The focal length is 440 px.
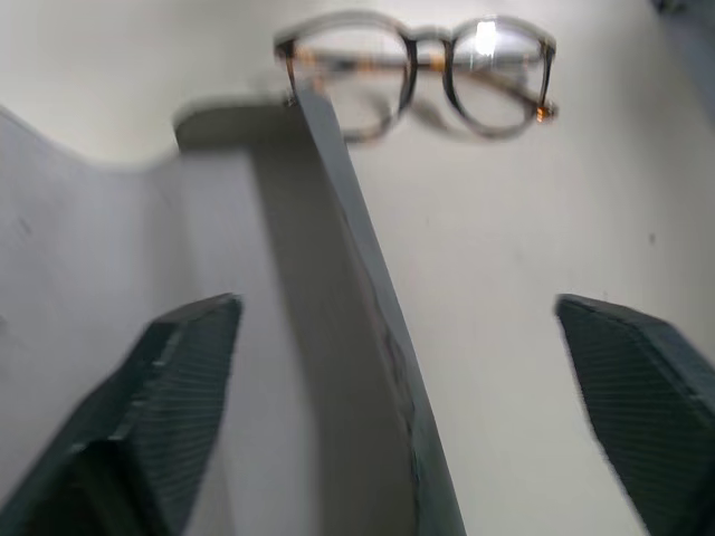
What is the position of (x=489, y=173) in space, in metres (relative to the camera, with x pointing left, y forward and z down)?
(-0.056, 0.191, -0.041)

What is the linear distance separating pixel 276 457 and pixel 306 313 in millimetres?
46

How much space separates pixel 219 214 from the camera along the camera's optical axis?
0.162m

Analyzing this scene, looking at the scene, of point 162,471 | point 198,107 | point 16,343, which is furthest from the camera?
point 198,107

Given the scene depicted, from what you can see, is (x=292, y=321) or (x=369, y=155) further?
(x=369, y=155)

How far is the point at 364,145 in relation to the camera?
0.187m

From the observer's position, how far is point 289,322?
0.148 m

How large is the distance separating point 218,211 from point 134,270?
0.116ft

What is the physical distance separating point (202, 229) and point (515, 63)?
6.70 inches

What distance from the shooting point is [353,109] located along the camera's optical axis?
19.3cm

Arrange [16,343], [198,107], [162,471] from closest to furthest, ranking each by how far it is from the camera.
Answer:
[162,471] < [16,343] < [198,107]

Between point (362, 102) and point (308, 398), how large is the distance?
0.129 meters

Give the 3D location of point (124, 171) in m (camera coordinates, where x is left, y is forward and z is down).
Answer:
(0.088, 0.164, -0.037)

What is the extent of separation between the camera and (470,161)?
0.192 meters

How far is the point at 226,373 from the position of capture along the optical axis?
0.091 m

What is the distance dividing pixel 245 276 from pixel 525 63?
0.570ft

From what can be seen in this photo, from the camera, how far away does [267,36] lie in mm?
202

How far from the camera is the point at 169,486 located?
0.209 feet

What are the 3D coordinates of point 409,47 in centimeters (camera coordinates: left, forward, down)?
(-2.3, 21.2, -10.7)

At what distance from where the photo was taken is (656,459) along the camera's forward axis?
0.067 m

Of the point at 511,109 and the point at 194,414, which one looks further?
the point at 511,109

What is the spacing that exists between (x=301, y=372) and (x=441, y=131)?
122 millimetres
